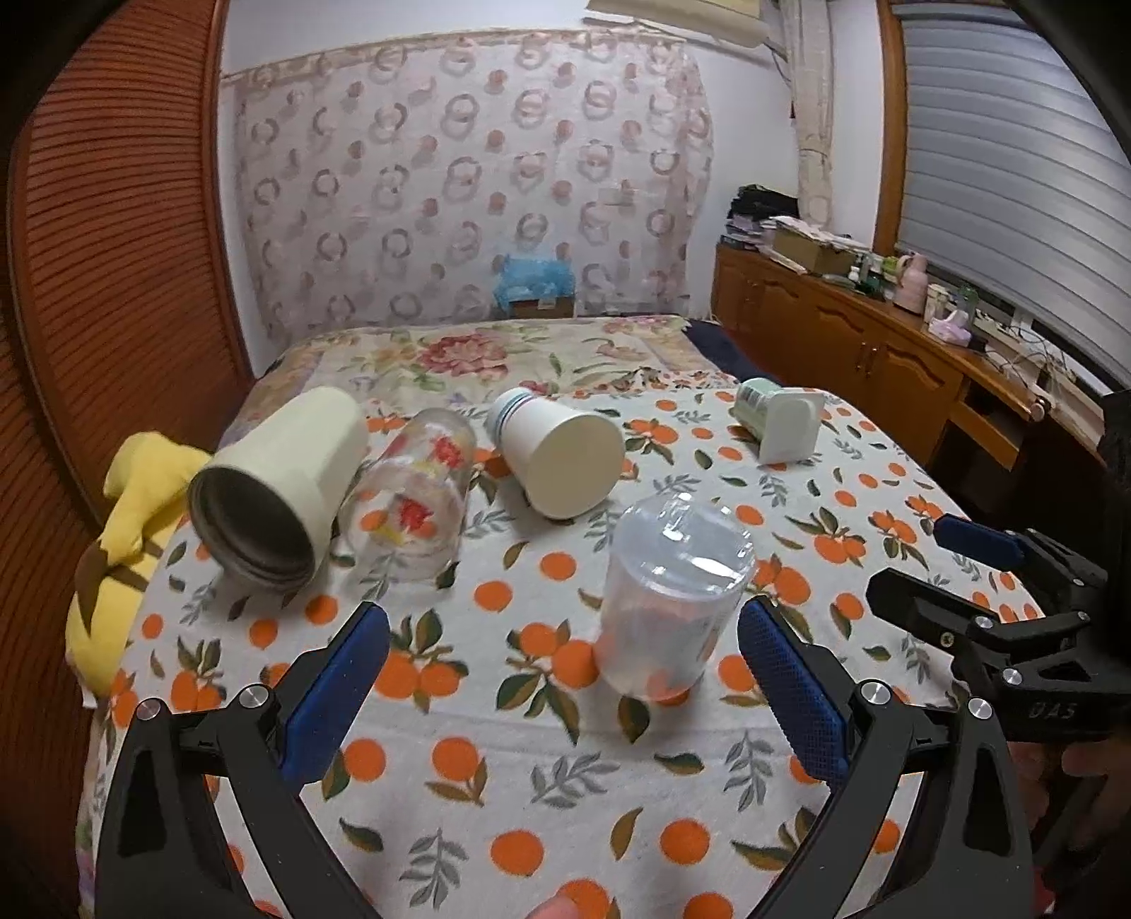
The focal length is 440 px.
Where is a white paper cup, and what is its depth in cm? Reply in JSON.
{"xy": [567, 454], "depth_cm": 25.4}
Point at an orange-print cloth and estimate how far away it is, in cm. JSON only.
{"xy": [493, 770], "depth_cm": 15.3}
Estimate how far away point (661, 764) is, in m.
0.156
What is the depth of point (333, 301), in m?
1.782
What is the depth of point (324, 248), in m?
1.610
